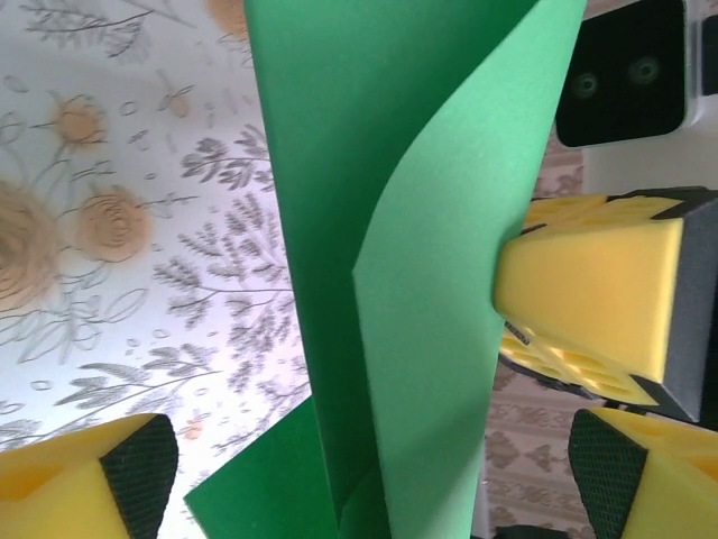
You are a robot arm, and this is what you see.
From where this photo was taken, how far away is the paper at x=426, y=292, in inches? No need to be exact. 3 in
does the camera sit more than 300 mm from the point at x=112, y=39 Nope
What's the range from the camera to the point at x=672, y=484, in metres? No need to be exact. 0.06 m
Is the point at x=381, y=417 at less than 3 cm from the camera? Nope
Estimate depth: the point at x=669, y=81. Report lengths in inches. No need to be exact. 5 in
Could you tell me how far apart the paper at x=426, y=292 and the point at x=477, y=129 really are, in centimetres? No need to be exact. 3 cm
